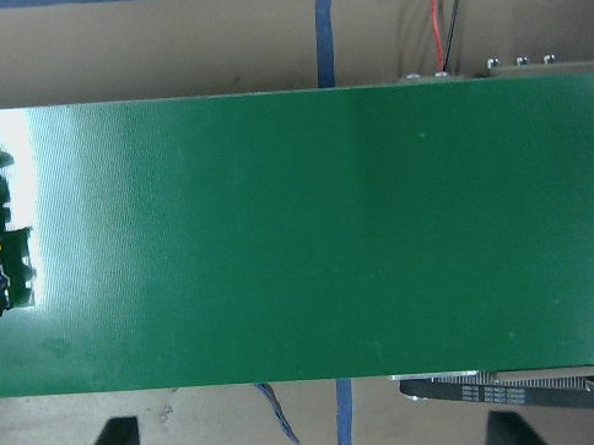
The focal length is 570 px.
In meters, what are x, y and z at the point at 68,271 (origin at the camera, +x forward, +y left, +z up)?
(0.290, 0.118, -0.025)

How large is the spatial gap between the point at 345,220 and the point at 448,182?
0.06m

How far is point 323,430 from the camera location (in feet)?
1.25

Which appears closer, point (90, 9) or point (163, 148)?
point (163, 148)

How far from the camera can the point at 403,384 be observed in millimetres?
336

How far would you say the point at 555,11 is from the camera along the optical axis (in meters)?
0.36

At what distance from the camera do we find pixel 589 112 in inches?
11.53

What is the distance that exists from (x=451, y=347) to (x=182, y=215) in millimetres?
156

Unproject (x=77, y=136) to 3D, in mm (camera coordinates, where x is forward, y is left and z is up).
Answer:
(283, 110, 43)

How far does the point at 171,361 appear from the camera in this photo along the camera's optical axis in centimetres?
29.6

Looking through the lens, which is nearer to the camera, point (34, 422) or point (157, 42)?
point (157, 42)

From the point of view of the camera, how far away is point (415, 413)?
0.38 m

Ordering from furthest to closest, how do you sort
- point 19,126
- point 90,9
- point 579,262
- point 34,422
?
point 34,422 > point 90,9 > point 579,262 > point 19,126

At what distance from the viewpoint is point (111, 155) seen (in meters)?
0.28

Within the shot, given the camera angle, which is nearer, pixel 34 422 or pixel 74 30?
pixel 74 30

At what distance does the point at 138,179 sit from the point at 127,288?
0.187 ft

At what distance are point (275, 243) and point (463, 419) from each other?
19.3 centimetres

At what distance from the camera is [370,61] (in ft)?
1.16

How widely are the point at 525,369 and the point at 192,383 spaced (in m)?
0.17

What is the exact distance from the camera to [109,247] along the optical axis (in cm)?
29.0

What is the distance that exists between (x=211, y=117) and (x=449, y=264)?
5.63 inches

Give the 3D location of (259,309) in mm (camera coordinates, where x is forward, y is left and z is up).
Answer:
(296, 20, -45)

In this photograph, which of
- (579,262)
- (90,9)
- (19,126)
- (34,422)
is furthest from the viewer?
(34,422)
